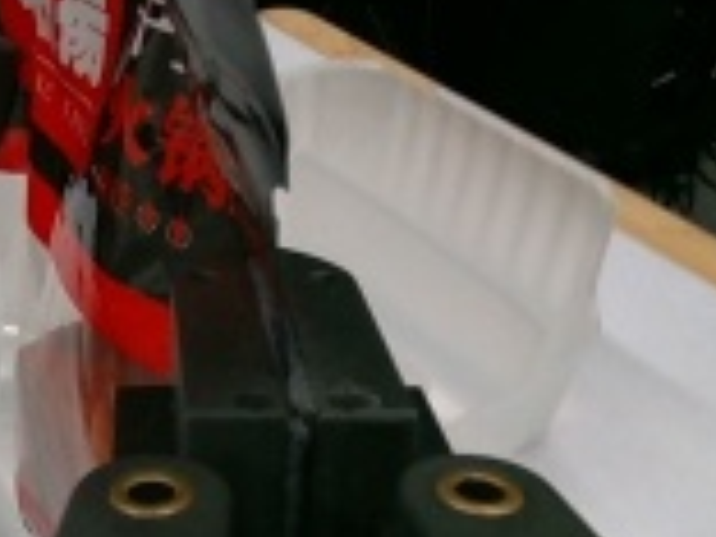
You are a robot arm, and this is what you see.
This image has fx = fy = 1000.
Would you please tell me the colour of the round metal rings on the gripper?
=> The round metal rings are a brassy gold colour.
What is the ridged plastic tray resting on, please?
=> A white surface
What depth would a depth sensor at the camera report for the packet at pixel 121,103, in cm? Leave out the unit.
=> 10.0
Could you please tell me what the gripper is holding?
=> A black and red packet
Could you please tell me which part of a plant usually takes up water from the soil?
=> The roots usually take up water from the soil.
